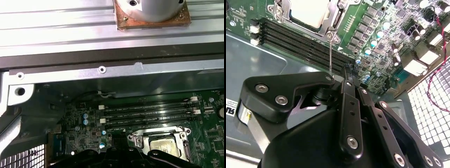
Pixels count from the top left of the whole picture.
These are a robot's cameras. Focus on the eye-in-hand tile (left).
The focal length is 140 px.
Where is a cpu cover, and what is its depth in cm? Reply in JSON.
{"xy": [157, 133], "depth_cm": 21.6}
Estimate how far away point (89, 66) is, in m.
0.09
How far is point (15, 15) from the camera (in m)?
0.29
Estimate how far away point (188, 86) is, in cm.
19.6
